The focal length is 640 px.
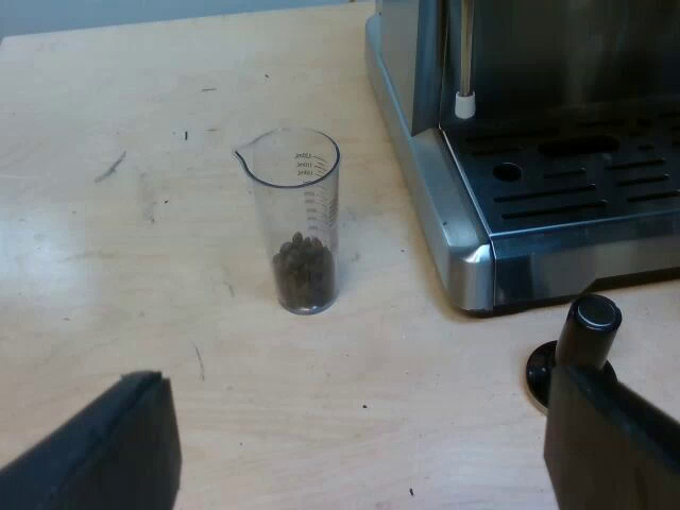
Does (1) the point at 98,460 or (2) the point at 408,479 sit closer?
(1) the point at 98,460

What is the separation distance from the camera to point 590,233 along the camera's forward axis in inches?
14.99

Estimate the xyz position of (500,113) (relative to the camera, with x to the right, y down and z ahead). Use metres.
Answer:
(0.107, -0.110, 0.452)

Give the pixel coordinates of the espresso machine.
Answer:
(531, 137)

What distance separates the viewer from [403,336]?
402mm

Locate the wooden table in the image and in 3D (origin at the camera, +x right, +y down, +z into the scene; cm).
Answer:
[126,266], at (-15.4, -0.3, 45.0)

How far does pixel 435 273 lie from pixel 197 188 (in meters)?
0.199

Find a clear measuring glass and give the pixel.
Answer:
(301, 221)

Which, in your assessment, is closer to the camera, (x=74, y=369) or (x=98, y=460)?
(x=98, y=460)

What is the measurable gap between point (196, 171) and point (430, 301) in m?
0.223

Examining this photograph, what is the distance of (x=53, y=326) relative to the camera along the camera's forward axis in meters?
0.416

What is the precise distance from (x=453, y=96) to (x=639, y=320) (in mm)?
187

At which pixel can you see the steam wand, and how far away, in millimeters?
(465,64), 395 millimeters

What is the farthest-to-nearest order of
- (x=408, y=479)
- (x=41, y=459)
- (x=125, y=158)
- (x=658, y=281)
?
1. (x=125, y=158)
2. (x=658, y=281)
3. (x=408, y=479)
4. (x=41, y=459)

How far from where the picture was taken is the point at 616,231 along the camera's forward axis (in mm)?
382

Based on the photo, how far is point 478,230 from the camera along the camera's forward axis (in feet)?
1.260

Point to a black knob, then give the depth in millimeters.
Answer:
(582, 340), 325 millimeters

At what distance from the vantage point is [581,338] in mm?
325

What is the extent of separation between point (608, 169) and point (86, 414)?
391 mm

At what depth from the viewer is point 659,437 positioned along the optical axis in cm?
8.8

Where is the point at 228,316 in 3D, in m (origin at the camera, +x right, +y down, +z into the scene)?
(-0.077, 0.029, 0.418)

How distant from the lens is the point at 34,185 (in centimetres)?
51.1

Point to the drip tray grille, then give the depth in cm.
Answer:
[596,176], 41.2 cm
